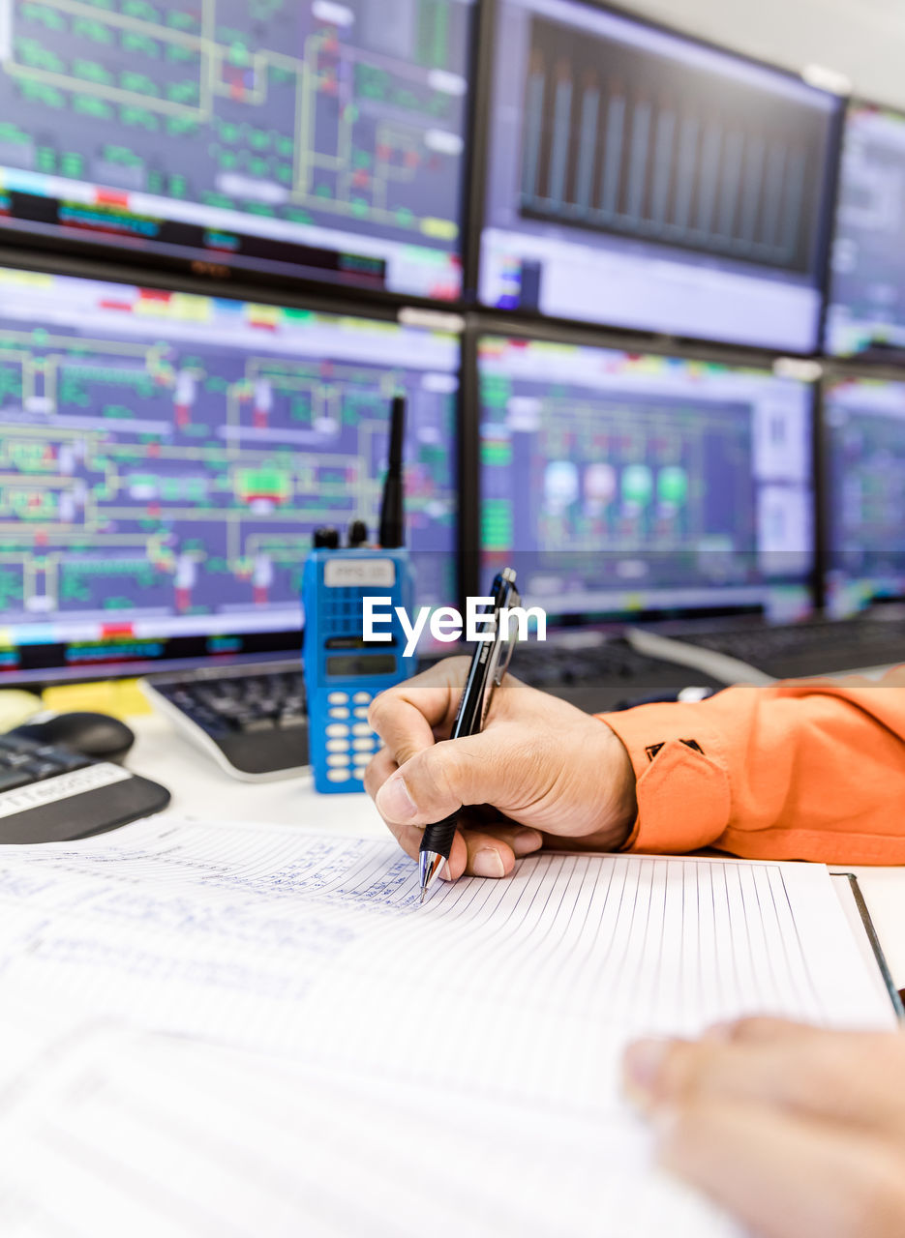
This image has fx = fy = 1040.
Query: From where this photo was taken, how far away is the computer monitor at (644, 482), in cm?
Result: approx. 121.2 cm
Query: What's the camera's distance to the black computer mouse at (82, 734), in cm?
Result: approx. 75.9 cm
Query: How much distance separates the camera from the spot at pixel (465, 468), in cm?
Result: approx. 110.0 cm
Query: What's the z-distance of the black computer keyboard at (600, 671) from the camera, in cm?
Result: approx. 93.5 cm
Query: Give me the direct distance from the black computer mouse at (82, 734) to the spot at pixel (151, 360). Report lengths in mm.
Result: approx. 350 mm
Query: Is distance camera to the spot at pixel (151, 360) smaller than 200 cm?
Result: yes
